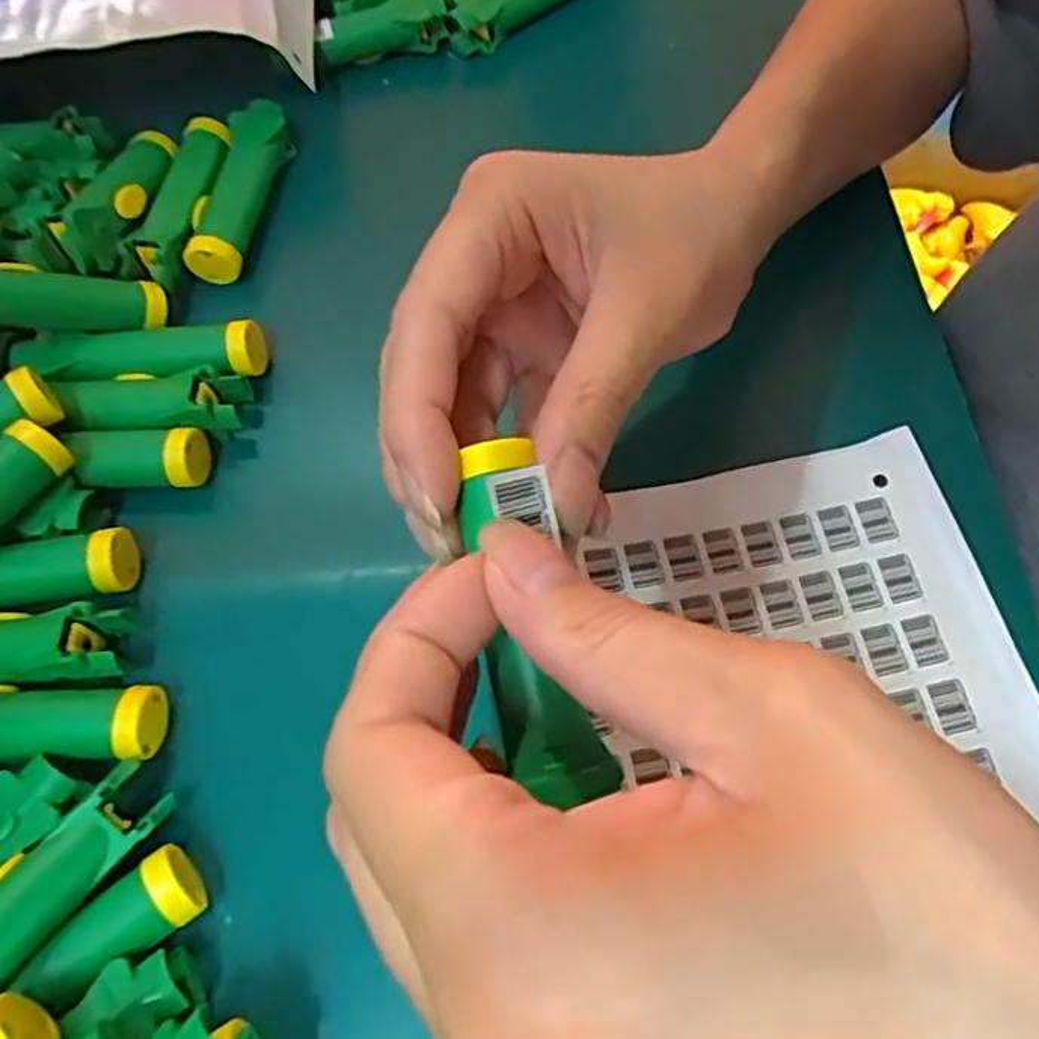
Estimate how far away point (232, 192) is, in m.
0.318
